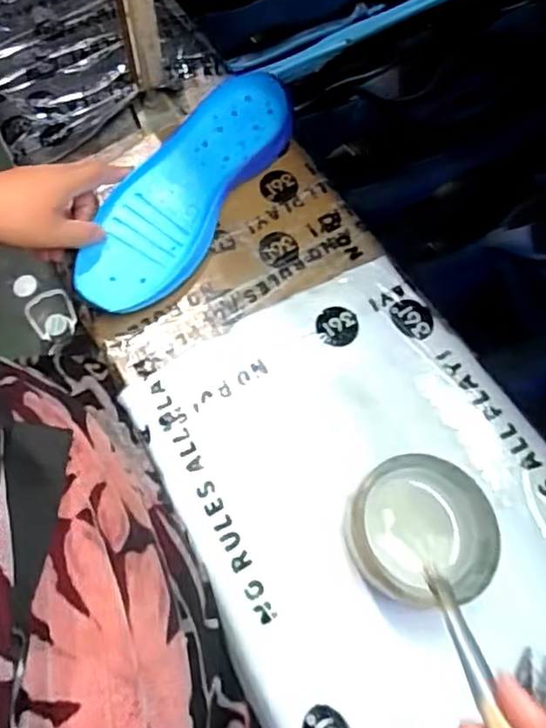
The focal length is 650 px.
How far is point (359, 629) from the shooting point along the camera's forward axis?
473mm

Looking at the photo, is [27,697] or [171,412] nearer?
[27,697]

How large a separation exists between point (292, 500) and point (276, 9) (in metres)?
0.594

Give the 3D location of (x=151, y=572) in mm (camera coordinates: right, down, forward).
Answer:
(-66, 98, 363)

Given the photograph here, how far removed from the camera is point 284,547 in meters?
0.482

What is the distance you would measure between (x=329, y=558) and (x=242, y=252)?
23.5 centimetres

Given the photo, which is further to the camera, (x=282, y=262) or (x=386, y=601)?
(x=282, y=262)

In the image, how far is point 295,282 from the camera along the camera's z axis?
540 mm

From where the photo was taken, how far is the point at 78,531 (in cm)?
32.8

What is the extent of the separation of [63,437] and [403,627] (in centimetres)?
25.5

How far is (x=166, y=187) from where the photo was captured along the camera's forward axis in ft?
1.773

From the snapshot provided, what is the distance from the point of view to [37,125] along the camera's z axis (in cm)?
56.6

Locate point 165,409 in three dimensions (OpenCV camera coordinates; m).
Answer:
(-0.084, 0.026, 0.504)

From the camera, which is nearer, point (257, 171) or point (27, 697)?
point (27, 697)

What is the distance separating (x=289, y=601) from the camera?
18.63 inches

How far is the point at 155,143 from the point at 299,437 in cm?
28.5

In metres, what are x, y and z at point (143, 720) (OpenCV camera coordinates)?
(-0.060, 0.144, 0.322)

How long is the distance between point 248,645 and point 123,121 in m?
0.432

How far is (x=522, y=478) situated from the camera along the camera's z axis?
502mm

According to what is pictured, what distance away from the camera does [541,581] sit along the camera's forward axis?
487 millimetres

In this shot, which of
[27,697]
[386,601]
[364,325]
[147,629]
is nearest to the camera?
[27,697]

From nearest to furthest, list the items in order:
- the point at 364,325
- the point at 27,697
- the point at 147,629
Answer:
1. the point at 27,697
2. the point at 147,629
3. the point at 364,325

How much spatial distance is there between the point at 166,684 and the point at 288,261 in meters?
0.315
